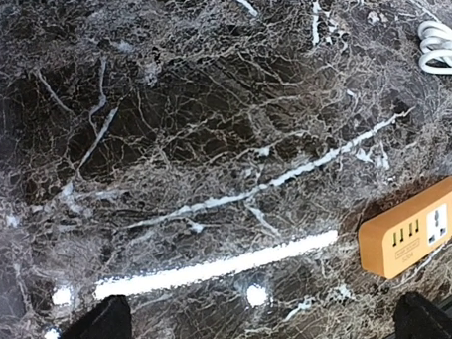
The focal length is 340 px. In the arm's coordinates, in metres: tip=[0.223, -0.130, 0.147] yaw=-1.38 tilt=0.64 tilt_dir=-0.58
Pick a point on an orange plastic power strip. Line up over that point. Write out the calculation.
Orange plastic power strip: pixel (396, 239)
Where the gripper would land: (169, 224)
Gap right in the image: about 0.180 m
Gap up in the image: about -0.030 m
Image right, in the arm's axes = (cos(yaw), sin(yaw)) = (cos(-1.38), sin(-1.38)) = (0.190, -0.982)
Image up, in the arm's axes = (-sin(yaw), cos(yaw)) = (0.982, 0.190)
Move = gap right * image right + gap up * image up = 0.180 * (0.190, -0.982) + (-0.030) * (0.982, 0.190) = (0.005, -0.182) m
Target = tip + move = (0.223, -0.130) + (0.005, -0.182) = (0.228, -0.312) m
Distance to move = sqrt(0.005^2 + (-0.182)^2) = 0.182 m
Lined up before moving (within 0.02 m)? 0.182 >= 0.02, so no
